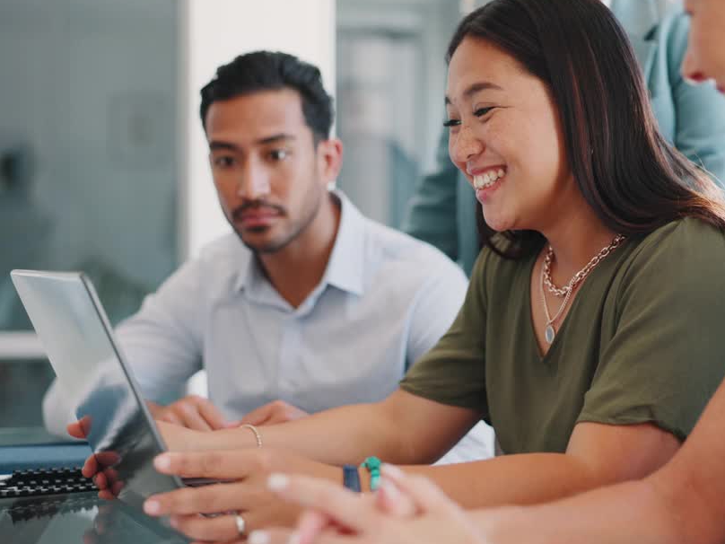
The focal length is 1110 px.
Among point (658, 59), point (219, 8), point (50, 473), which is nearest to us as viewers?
point (50, 473)

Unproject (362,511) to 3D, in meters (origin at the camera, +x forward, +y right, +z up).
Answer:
(0.80, 0.00, -0.17)

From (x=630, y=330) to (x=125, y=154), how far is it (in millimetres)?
3082

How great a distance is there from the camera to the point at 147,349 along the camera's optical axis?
248cm

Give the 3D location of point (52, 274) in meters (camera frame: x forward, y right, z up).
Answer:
(1.20, -0.33, 0.00)

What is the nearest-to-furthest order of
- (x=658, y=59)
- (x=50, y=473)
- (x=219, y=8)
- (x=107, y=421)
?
1. (x=107, y=421)
2. (x=50, y=473)
3. (x=658, y=59)
4. (x=219, y=8)

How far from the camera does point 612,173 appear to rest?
1401 mm

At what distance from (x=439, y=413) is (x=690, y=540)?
2.10 feet

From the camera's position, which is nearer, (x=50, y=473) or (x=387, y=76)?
(x=50, y=473)

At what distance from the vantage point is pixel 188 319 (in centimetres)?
252

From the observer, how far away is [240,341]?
7.92ft

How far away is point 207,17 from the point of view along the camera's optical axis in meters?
3.92

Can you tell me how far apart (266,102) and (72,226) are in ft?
6.38

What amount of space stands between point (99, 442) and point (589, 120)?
2.42ft

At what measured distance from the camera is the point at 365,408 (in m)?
1.66

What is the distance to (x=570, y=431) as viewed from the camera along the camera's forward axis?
4.55ft

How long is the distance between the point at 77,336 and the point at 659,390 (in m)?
0.64

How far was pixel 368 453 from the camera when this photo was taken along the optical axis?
161 centimetres

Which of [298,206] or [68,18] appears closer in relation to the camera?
[298,206]

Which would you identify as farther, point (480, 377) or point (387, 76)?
point (387, 76)

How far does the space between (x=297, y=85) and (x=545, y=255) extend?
0.97m

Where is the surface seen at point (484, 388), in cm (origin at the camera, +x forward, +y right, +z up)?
(164, 18, -17)

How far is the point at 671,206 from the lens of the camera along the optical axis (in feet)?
4.53
